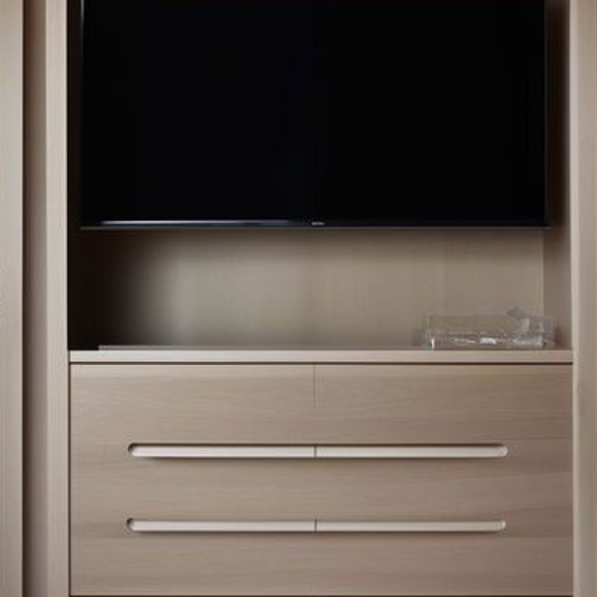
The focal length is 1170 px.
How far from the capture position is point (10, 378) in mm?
2827

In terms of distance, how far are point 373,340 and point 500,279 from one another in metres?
0.39

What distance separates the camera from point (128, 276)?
321 cm

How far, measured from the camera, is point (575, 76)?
286 cm

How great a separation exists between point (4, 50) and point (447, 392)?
1.36 metres

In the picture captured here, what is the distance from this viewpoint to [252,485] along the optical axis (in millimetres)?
2844

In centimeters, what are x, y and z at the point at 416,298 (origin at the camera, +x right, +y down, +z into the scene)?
(33, 0, 325)

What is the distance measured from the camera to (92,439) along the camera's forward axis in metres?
2.82

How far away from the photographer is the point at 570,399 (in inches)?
114

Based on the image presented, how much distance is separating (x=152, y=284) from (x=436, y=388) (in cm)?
86

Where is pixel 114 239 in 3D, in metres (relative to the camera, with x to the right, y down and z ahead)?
(-0.51, -0.16, 3.23)

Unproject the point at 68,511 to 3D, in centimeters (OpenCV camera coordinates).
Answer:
(-56, 52, 283)

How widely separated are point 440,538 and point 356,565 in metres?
0.22

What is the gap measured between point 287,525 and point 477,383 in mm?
575

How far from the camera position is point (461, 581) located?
9.45 feet

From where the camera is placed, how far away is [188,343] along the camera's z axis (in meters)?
3.22

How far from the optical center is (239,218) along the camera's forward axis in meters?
2.98

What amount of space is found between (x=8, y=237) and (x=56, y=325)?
245 mm
